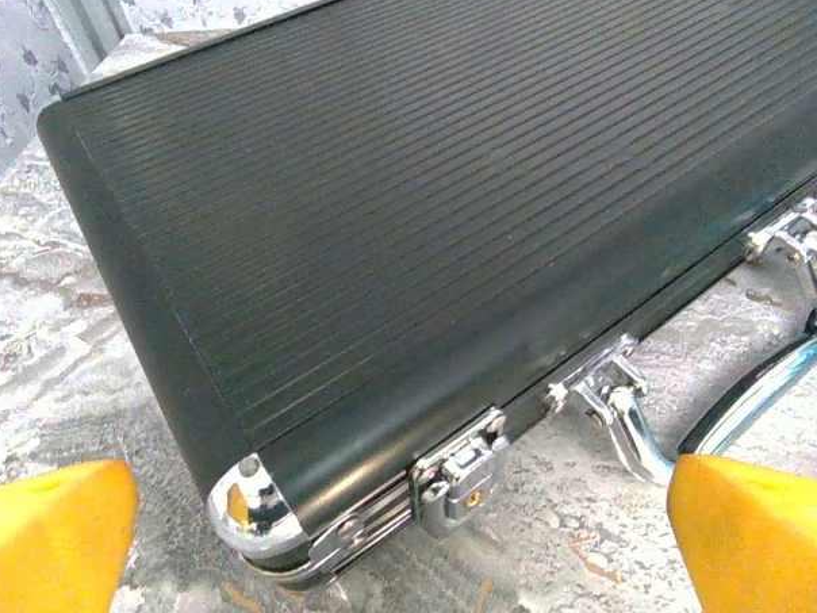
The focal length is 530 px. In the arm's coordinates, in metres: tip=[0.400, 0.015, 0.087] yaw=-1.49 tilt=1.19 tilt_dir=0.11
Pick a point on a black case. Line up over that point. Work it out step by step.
Black case: at (425, 206)
Going straight down, the gripper lands at: (415, 591)
Gap right in the image ≈ 0.008 m
Gap up in the image ≈ 0.082 m
Image right, in the arm's axes = (cos(yaw), sin(yaw)) = (cos(-1.49), sin(-1.49)) = (0.081, -0.997)
Image up, in the arm's axes = (-sin(yaw), cos(yaw)) = (0.997, 0.081)
Move = gap right · image right + gap up · image up = 0.008 · (0.081, -0.997) + 0.082 · (0.997, 0.081) = (0.082, -0.001) m
Target = tip + move = (0.400, 0.015) + (0.082, -0.001) = (0.482, 0.014) m
Distance to move = √(0.082² + (-0.001)²) = 0.082 m
Lined up to begin with (within 0.02 m)? 0.082 ≥ 0.02, so no
